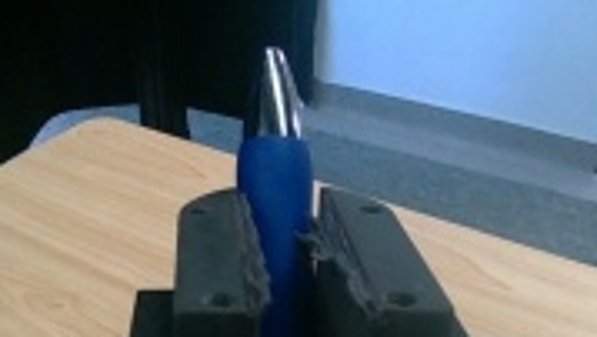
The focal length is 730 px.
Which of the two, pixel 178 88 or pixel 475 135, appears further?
pixel 475 135

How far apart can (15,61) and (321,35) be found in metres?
0.94

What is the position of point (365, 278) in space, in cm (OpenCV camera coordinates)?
(0.7, 1.2, 8.2)

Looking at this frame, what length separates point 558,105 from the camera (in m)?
1.78

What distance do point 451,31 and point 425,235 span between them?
143.1 centimetres

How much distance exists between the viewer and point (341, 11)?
1963mm

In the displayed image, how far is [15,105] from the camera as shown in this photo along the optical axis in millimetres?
1324

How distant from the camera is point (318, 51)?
2.05 metres

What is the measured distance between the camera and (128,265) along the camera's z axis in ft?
1.47

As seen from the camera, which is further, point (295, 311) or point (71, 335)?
point (71, 335)

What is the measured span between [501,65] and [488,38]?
7.2cm

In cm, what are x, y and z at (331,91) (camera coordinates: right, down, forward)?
(8.6, -21.2, 206.8)

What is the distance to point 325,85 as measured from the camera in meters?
2.08

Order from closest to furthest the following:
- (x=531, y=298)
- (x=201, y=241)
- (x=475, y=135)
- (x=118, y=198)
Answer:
(x=201, y=241) < (x=531, y=298) < (x=118, y=198) < (x=475, y=135)

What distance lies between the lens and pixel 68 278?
43.2 cm

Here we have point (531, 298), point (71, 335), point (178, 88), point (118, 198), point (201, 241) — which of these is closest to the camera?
point (201, 241)

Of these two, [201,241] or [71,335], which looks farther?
[71,335]

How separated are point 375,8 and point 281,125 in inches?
72.75

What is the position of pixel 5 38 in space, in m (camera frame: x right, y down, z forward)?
(-0.532, -0.235, 1.274)

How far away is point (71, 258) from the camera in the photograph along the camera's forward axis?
0.45 metres

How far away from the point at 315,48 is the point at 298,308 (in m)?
1.99

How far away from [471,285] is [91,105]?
47.61 inches

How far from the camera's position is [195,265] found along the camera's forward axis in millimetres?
83
